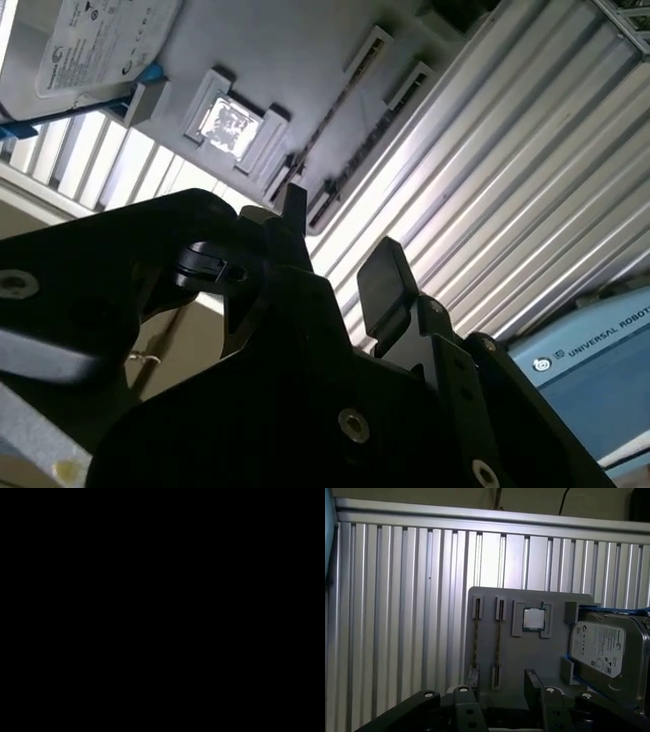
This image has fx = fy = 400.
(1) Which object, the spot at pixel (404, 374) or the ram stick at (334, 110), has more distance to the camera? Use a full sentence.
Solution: Comparing the ram stick at (334, 110) and the spot at pixel (404, 374), the more distant object is the ram stick at (334, 110).
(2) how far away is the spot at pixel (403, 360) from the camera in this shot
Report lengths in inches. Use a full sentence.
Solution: Relative to the camera, the spot at pixel (403, 360) sits at a depth of 4.2 inches.
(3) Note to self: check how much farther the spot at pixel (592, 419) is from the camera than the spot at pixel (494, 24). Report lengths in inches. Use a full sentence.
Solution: In this image, the spot at pixel (592, 419) is behind the spot at pixel (494, 24) by roughly 5.3 inches.
